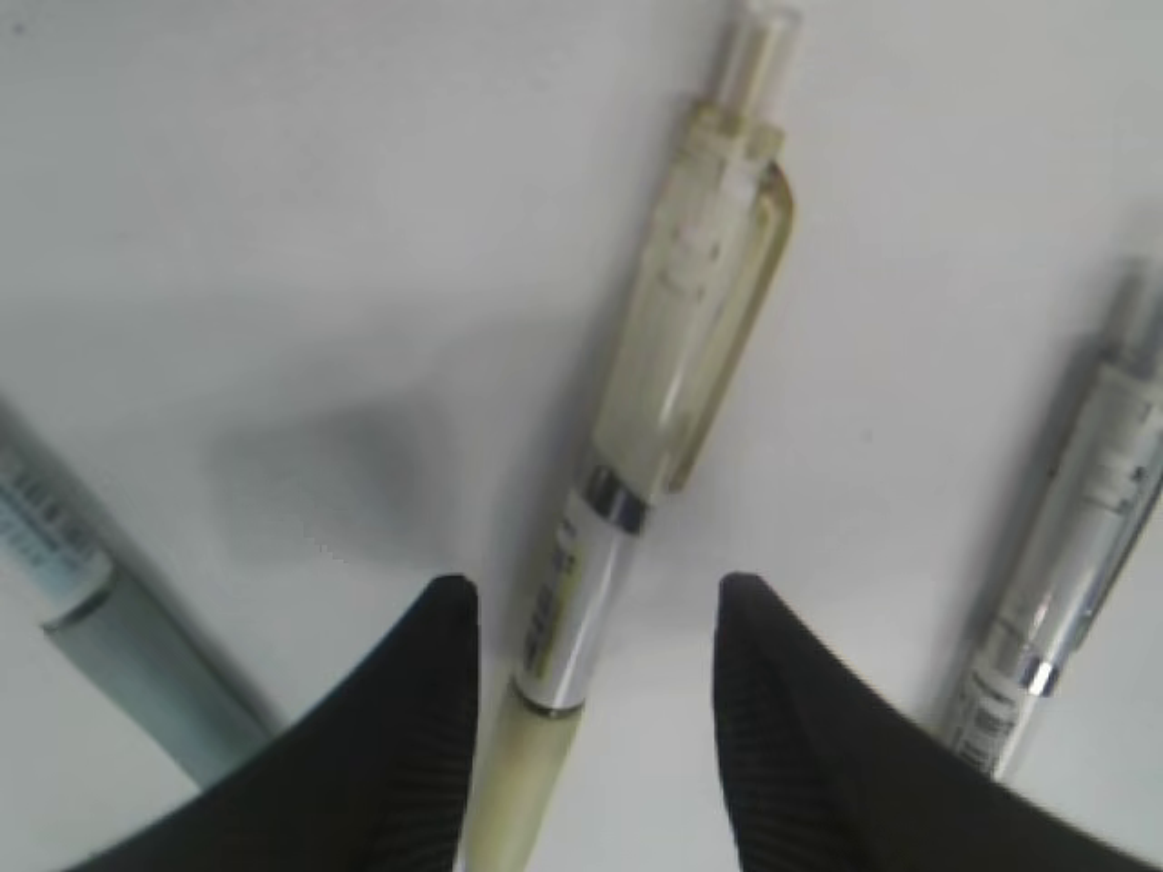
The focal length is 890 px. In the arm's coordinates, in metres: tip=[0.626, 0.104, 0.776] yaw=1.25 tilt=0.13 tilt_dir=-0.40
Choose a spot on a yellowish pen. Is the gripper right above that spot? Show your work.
Yellowish pen: at (636, 493)
Going straight down, the gripper lands at: (599, 627)
Error right in the picture: about 0.004 m
Error up in the picture: about 0.021 m
Picture right, in the arm's axes = (cos(yaw), sin(yaw)) = (cos(1.25), sin(1.25)) = (0.315, 0.949)
Picture up, in the arm's axes = (-sin(yaw), cos(yaw)) = (-0.949, 0.315)
Move = error right * picture right + error up * picture up = 0.004 * (0.315, 0.949) + 0.021 * (-0.949, 0.315) = (-0.019, 0.010) m
Target = tip + move = (0.626, 0.104) + (-0.019, 0.010) = (0.607, 0.114) m
Length of the move = sqrt((-0.019)^2 + 0.010^2) = 0.021 m
Lined up (within 0.02 m)? 0.021 >= 0.02, so no
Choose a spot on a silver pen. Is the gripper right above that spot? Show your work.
Silver pen: at (1063, 565)
Going straight down, the gripper lands at: (599, 627)
Error right in the picture: about 0.063 m
Error up in the picture: about 0.008 m
Picture right, in the arm's axes = (cos(yaw), sin(yaw)) = (cos(1.25), sin(1.25)) = (0.315, 0.949)
Picture up, in the arm's axes = (-sin(yaw), cos(yaw)) = (-0.949, 0.315)
Move = error right * picture right + error up * picture up = 0.063 * (0.315, 0.949) + 0.008 * (-0.949, 0.315) = (0.012, 0.062) m
Target = tip + move = (0.626, 0.104) + (0.012, 0.062) = (0.638, 0.166) m
Length of the move = sqrt(0.012^2 + 0.062^2) = 0.063 m
Lined up (within 0.02 m)? 0.063 >= 0.02, so no
